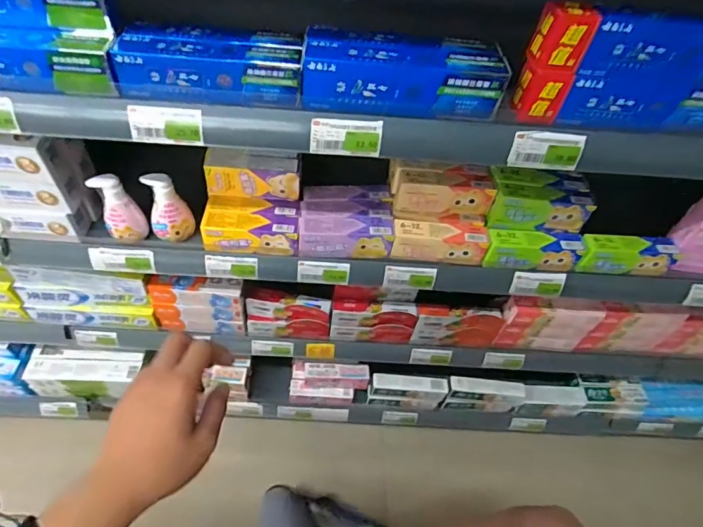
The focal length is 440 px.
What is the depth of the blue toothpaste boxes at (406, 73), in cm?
49.1
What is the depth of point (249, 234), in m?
0.64
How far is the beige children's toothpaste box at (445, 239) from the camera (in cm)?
68.0
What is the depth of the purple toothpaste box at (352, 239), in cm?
67.3
